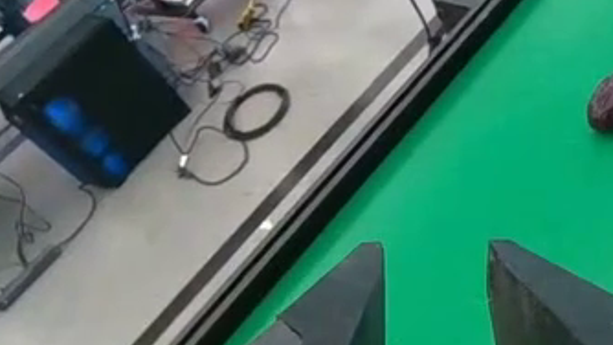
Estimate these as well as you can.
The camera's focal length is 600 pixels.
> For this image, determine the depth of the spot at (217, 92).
252.9 centimeters
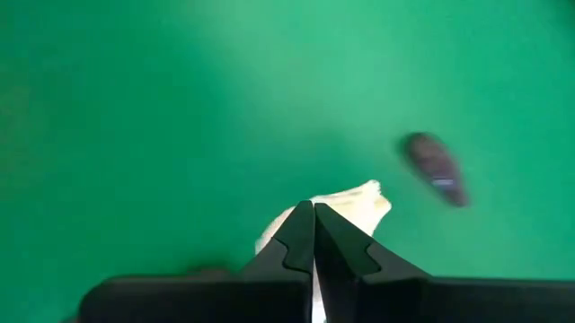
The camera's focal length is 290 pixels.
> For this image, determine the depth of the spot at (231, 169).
22.3 centimeters
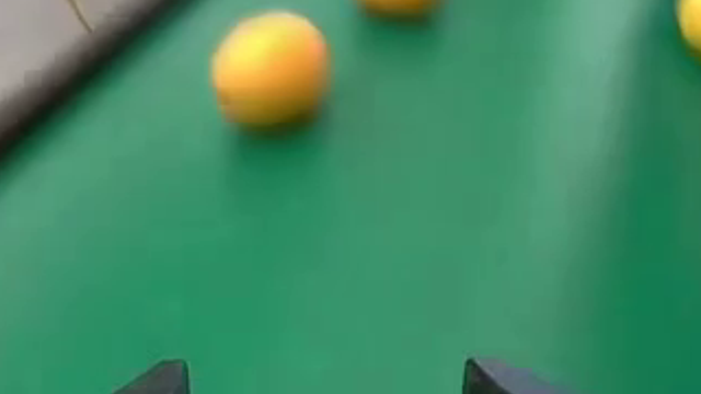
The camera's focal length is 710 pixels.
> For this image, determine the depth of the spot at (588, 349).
30.8 centimeters
